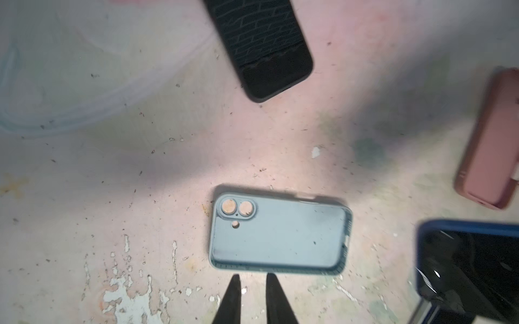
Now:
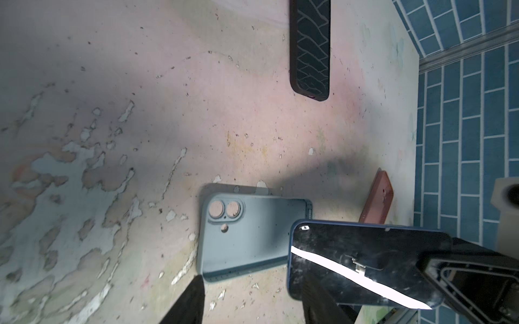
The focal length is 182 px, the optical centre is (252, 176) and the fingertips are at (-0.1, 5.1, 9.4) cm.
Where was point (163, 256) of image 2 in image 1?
[197, 318]
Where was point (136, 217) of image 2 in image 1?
[167, 302]
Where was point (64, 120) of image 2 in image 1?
[102, 269]
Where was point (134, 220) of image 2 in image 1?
[167, 304]
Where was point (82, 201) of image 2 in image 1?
[134, 306]
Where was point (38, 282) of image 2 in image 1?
out of view
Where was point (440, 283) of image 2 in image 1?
out of view
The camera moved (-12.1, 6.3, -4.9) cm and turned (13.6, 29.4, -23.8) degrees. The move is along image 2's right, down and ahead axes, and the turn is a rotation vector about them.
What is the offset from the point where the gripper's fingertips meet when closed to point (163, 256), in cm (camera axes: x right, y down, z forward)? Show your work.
Same point in image 1: (197, 318)
Lens distortion: small
Without the rotation = (197, 318) rotated by (-13.6, -29.4, 23.8) degrees = (-141, 439)
Parallax in x = -141 − 163 = -304 px
Pixels from centre = -141 − 252 = -393 px
Depth = (focal length × move right − pixels from centre × move ahead) / parallax = (182 × (-12.1) − (-393) × (-4.9)) / (-304) = (-2202.2 − 1925.7) / (-304) = -4127.9 / (-304) = 13.6 cm
Right of the camera ≈ -6.6 cm
Down from the camera ≈ 5.5 cm
Offset = (right, down, depth) − fingertips = (-6.6, 5.5, 13.6) − (-0.1, 5.1, 9.4) = (-6.5, 0.4, 4.2) cm
Between the fingers? no
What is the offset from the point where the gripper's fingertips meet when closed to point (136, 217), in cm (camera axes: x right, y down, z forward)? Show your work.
Same point in image 1: (167, 302)
Lens distortion: small
Without the rotation = (167, 302) rotated by (-13.6, -29.4, 23.8) degrees = (-223, 401)
Parallax in x = -223 − 136 = -359 px
Pixels from centre = -223 − 252 = -475 px
Depth = (focal length × move right − pixels from centre × move ahead) / parallax = (182 × (-12.1) − (-475) × (-4.9)) / (-359) = (-2202.2 − 2327.5) / (-359) = -4529.7 / (-359) = 12.6 cm
Right of the camera ≈ -8.0 cm
Down from the camera ≈ 2.6 cm
Offset = (right, down, depth) − fingertips = (-8.0, 2.6, 12.6) − (-0.1, 5.1, 9.4) = (-7.9, -2.5, 3.2) cm
Between the fingers? no
